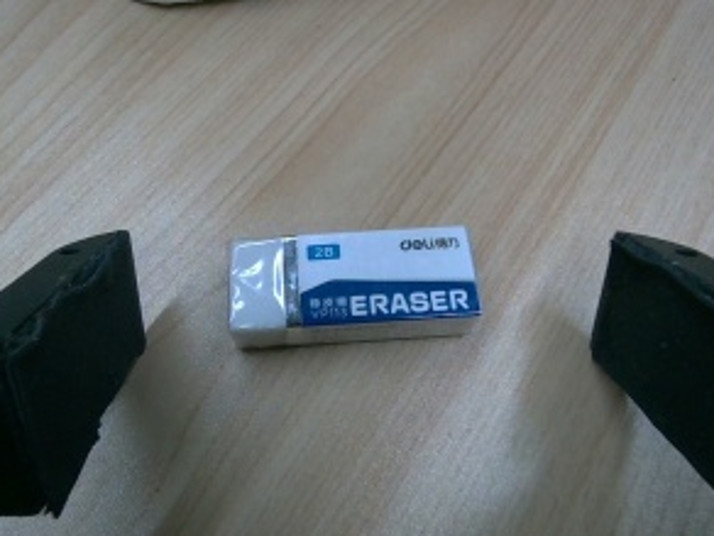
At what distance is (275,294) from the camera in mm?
90

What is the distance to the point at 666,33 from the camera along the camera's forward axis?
0.447ft

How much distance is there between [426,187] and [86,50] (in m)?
0.088

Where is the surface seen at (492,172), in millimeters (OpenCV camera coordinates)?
(29, -20, 116)

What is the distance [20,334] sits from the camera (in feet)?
0.191

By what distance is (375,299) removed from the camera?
0.090 metres

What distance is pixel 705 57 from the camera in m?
0.134

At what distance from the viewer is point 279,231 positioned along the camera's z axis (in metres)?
0.107

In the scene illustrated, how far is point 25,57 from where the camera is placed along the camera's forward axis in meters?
0.123

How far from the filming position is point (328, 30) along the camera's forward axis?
131 mm

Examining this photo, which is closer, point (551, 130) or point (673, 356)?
point (673, 356)

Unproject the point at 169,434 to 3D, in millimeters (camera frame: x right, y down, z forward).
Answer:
(-32, 29, 90)

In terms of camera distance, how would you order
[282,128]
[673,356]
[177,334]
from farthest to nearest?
[282,128]
[177,334]
[673,356]

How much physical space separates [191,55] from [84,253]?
69mm

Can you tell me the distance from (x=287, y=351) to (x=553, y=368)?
0.161ft

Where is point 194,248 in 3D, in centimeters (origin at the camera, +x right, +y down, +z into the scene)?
(-3.3, -0.4, 10.5)

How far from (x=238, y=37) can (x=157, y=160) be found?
39mm

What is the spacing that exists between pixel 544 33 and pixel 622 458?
0.328 feet

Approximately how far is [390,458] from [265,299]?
0.113ft

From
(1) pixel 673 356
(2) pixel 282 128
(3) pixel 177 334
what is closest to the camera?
(1) pixel 673 356

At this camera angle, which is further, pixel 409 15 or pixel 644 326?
pixel 409 15

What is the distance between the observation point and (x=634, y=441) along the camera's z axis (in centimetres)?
9.4

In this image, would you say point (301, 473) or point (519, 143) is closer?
point (301, 473)
